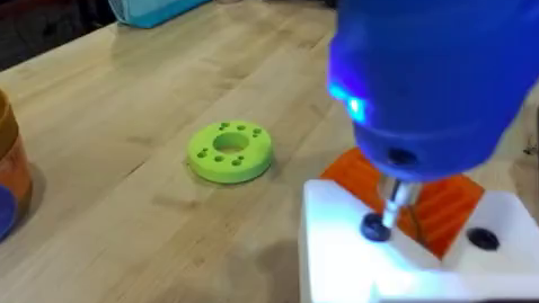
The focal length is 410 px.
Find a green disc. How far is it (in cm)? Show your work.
Position in the image: (229, 146)
Endpoints: (188, 152), (272, 152)
Size in pixels = 272 - 188 = 84 px
Real size ~ 8.5 cm
Depth = focal length * real size / size in pixels = 410 * 8.5 / 84 = 41.5 cm
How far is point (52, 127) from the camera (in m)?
0.48
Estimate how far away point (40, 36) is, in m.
2.58
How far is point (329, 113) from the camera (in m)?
0.52
